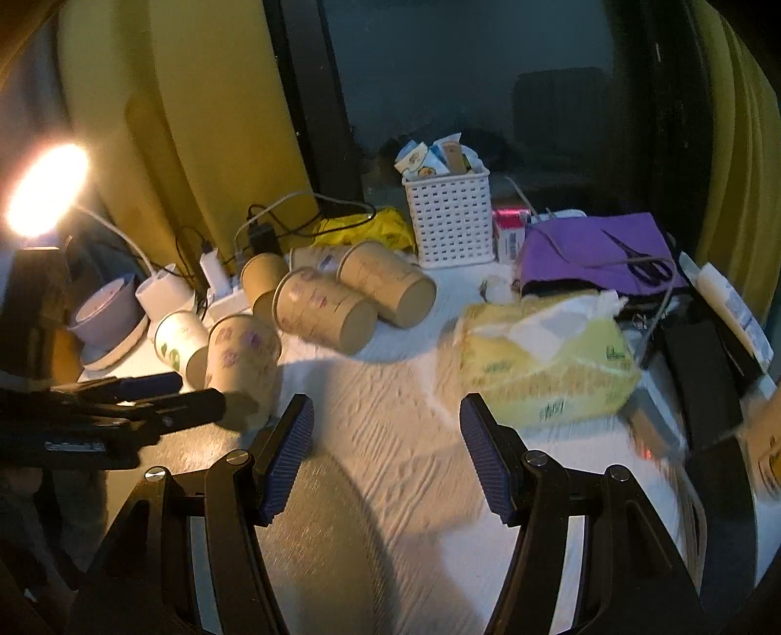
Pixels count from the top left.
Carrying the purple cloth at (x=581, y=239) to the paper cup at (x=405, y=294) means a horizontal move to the left in the frame.
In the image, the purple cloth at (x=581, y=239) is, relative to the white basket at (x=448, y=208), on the right.
